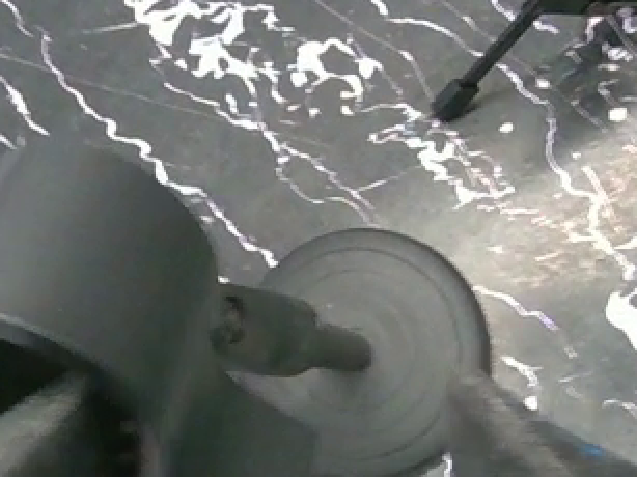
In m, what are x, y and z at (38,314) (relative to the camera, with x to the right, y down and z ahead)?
(-0.038, 0.010, 0.108)

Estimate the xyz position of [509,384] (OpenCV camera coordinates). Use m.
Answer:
(0.082, 0.063, 0.348)

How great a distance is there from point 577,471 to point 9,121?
406 millimetres

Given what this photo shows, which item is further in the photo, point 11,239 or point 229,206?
point 229,206

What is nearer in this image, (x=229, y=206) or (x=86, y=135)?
(x=229, y=206)

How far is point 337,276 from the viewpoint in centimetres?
36.6

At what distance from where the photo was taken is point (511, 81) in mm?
386

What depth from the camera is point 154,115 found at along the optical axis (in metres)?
0.419

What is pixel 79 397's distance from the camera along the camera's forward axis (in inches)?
4.84

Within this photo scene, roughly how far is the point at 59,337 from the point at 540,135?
30.7cm

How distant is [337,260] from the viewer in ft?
1.208

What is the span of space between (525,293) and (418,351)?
0.054 meters

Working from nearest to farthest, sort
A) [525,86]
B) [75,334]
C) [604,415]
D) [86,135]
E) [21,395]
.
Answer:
[75,334] < [21,395] < [604,415] < [525,86] < [86,135]

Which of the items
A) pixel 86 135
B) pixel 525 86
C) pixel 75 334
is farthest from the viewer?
pixel 86 135

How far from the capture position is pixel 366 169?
388 mm

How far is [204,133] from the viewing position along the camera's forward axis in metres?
0.411

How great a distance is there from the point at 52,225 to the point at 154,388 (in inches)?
1.11

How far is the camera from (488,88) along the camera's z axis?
38.8cm

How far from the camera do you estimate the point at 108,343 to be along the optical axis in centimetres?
11.2

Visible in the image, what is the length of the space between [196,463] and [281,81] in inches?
11.50

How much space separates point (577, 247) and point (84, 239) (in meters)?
0.282

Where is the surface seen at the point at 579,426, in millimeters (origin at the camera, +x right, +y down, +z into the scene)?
(109, 78, 337)

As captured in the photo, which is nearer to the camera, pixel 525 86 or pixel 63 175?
pixel 63 175
